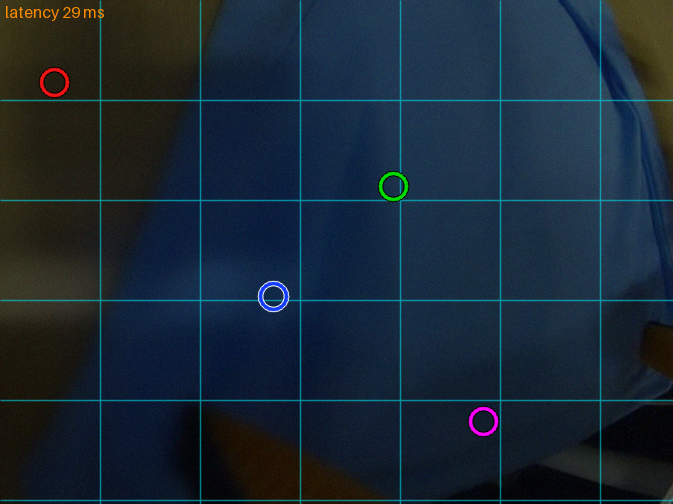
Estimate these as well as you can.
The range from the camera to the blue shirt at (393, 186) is 18.0 centimetres.
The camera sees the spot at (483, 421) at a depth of 20.7 centimetres.
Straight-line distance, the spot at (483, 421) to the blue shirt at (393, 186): 12.2 centimetres.
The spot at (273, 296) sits 15.7 centimetres from the camera.
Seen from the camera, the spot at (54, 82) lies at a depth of 12.5 centimetres.
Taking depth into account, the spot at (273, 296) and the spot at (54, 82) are 10.3 centimetres apart.
